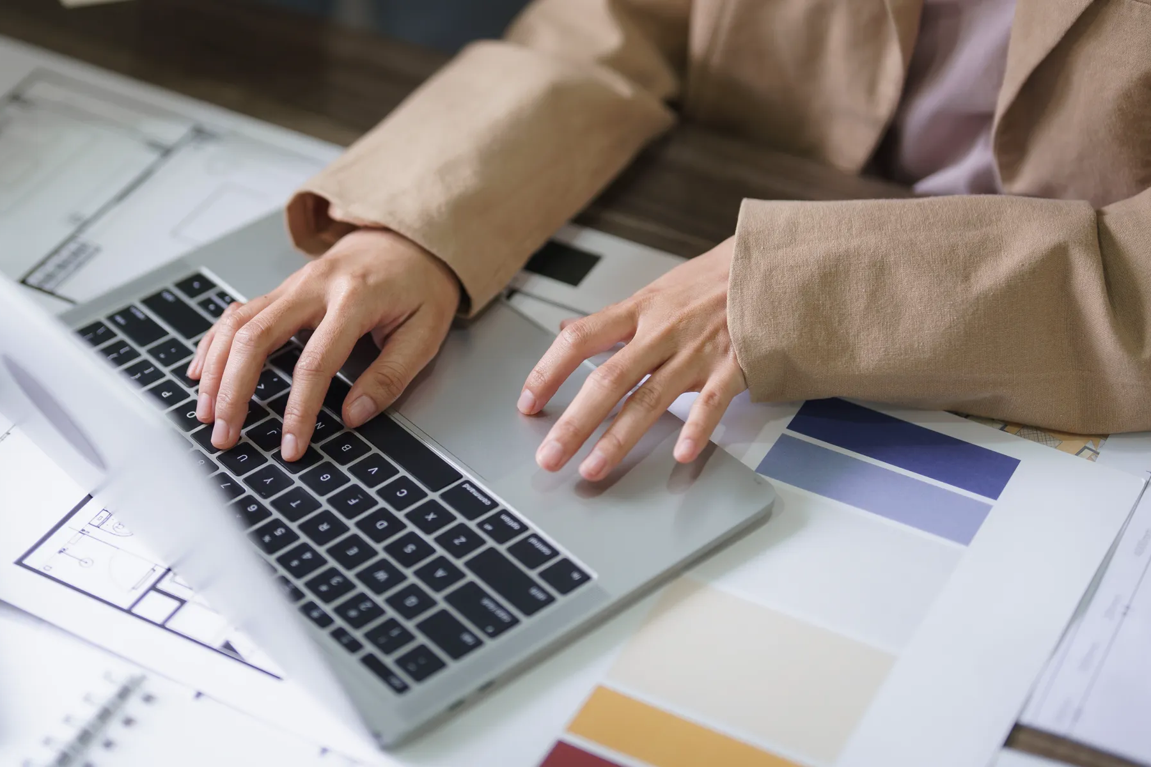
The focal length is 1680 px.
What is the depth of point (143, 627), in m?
0.681
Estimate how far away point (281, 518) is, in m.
0.705
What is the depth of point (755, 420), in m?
0.763
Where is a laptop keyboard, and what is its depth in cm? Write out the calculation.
Position in the image: (352, 505)
Opposite edges: (112, 314), (505, 630)
Span in the image = √((505 − 112)² + (630 − 314)²) = 504 px
Real span ≈ 21.0 cm
Depth = focal length × real span / span in the image = 1680 × 21.0 / 504 = 70.0 cm
